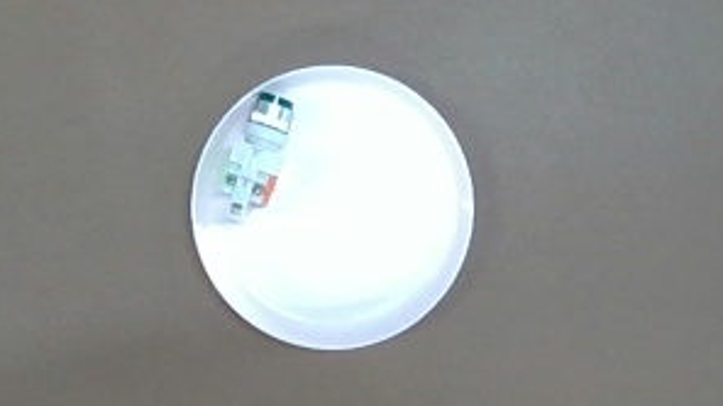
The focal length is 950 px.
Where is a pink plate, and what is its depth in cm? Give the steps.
Location: (379, 250)
Endpoints: (191, 209), (475, 209)
Apparent span = 475 - 191 = 284 px
Actual span ≈ 18.5 cm
Distance from the camera = focal length × actual span / apparent span = 950 × 18.5 / 284 = 61.9 cm
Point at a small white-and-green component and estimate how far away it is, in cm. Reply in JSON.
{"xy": [260, 152], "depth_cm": 59.7}
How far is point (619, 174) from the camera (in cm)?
63.0
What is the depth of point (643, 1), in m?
0.615
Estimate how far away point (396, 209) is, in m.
0.629
